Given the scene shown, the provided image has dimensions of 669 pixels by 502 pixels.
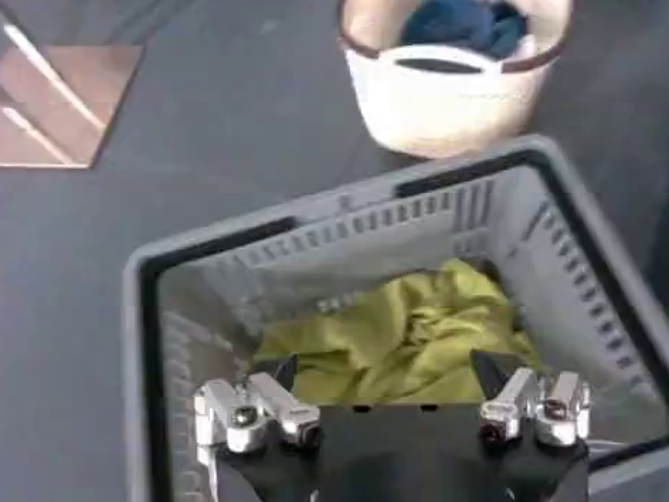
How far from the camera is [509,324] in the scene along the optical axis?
54.3 centimetres

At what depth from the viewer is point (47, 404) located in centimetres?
64.5

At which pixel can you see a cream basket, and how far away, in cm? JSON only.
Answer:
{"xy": [452, 60], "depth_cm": 57.0}

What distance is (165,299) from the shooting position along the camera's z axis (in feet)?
1.560

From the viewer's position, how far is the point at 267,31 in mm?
911

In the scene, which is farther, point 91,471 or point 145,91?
point 145,91

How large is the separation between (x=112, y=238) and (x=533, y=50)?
0.686m

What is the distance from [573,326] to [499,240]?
14.4 centimetres

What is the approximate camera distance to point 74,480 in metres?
0.591

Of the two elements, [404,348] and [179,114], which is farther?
[179,114]

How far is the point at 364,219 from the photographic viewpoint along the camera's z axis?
49.6 centimetres

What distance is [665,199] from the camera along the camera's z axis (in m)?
0.631

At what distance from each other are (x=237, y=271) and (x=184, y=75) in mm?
552

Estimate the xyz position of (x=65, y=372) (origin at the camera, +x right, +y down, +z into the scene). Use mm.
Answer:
(-367, 166, 662)

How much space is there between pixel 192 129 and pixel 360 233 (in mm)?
465

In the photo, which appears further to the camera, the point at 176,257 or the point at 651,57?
the point at 651,57

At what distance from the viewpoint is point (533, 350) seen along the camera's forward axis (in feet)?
1.770

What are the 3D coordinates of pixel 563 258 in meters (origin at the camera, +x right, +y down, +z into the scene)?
(0.227, 0.008, 0.447)
